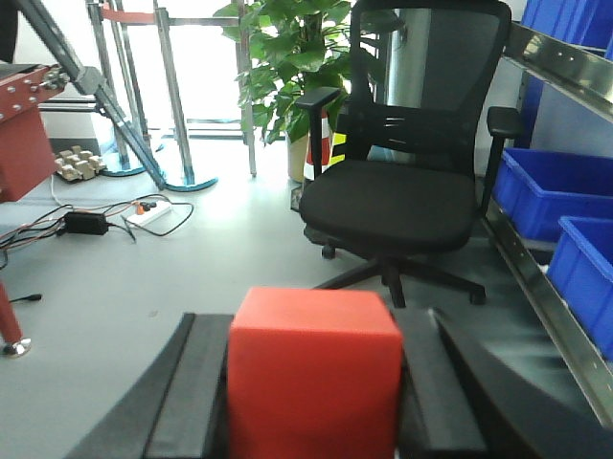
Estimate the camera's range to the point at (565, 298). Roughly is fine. 1125 mm
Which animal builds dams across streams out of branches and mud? The beaver.
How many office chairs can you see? I can see one office chair.
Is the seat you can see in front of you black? Yes, the seat is black.
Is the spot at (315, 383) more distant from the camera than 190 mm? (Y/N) N
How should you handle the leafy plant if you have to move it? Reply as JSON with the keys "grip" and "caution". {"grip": "Hold it by the pot, not by the leaves or stems", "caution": "Keep it upright and move slowly so that the leaves don't get torn"}
